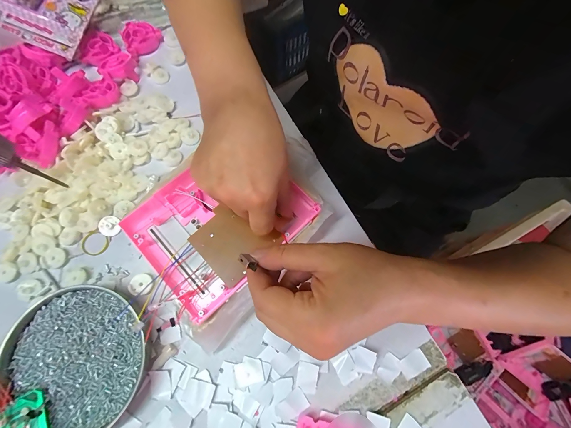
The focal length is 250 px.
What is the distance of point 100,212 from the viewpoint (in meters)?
0.296

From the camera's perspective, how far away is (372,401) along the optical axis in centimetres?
25.2

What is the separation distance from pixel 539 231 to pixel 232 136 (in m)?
0.787

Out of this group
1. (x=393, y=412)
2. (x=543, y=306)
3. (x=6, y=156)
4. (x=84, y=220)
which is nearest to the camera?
(x=6, y=156)

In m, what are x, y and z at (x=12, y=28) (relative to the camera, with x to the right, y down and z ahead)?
(-0.358, -0.244, 0.332)

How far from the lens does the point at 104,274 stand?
0.284 m

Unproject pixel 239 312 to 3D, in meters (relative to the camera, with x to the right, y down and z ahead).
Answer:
(-0.046, 0.098, 0.251)

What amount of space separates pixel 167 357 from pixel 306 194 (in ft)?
0.724

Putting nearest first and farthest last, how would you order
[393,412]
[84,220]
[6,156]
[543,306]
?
1. [6,156]
2. [543,306]
3. [393,412]
4. [84,220]

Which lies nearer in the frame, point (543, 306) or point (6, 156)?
point (6, 156)

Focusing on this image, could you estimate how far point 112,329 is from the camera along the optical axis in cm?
26.0

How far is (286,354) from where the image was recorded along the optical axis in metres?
0.258

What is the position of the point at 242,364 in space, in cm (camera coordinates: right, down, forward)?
(-4.4, 15.4, 25.8)

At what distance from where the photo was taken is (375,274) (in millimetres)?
168

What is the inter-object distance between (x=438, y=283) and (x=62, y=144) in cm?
42.0

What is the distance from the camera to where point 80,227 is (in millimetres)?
292

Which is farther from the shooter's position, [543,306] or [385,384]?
[385,384]

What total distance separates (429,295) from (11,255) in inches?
16.59

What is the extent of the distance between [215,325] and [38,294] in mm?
202

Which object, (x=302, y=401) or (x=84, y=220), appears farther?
(x=84, y=220)

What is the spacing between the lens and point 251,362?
0.849ft

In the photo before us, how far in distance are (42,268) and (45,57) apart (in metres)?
0.282

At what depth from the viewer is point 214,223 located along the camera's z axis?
263 mm
